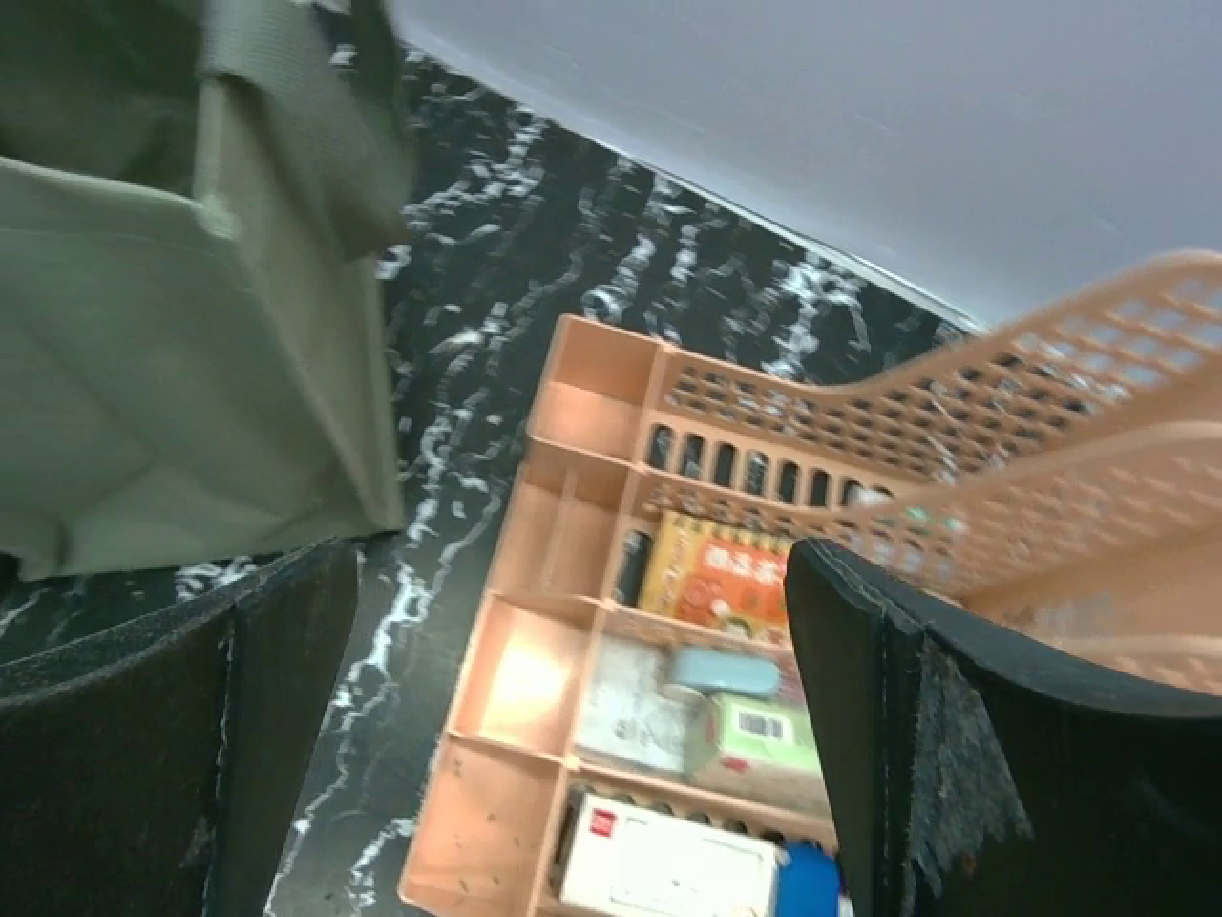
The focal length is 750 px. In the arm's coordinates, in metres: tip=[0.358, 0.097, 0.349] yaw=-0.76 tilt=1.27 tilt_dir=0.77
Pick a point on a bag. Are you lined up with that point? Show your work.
Bag: pixel (197, 220)
Where the gripper would land, going straight down: (509, 696)
Offset right in the picture ≈ -0.098 m
Offset up in the picture ≈ 0.093 m
Picture right, in the arm's axes = (cos(yaw), sin(yaw)) = (cos(-0.76), sin(-0.76)) = (0.725, -0.689)
Picture up, in the arm's axes = (-sin(yaw), cos(yaw)) = (0.689, 0.725)
Move = offset right · picture right + offset up · picture up = -0.098 · (0.725, -0.689) + 0.093 · (0.689, 0.725) = (-0.007, 0.135) m
Goal = tip + move = (0.358, 0.097) + (-0.007, 0.135) = (0.351, 0.232) m
Distance to move = √((-0.007)² + 0.135²) = 0.135 m
Lined up (within 0.02 m)? 0.135 ≥ 0.02, so no
